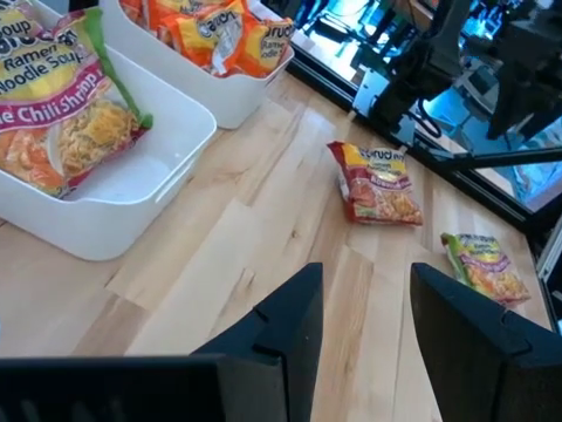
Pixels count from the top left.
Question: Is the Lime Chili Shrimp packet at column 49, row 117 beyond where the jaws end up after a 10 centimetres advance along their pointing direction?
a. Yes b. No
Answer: a.

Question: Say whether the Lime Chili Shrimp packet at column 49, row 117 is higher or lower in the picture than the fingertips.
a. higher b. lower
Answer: a.

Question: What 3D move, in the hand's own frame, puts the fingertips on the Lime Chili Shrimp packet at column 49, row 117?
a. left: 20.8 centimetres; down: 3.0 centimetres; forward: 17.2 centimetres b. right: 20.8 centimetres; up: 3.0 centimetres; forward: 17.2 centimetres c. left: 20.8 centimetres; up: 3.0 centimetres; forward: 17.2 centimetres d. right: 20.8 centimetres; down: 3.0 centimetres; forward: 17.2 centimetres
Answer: c.

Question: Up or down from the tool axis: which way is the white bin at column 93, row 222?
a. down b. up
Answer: a.

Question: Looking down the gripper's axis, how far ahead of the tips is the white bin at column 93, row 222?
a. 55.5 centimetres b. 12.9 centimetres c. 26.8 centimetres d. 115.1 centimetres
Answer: b.

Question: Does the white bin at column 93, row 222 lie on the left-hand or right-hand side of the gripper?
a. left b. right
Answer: a.

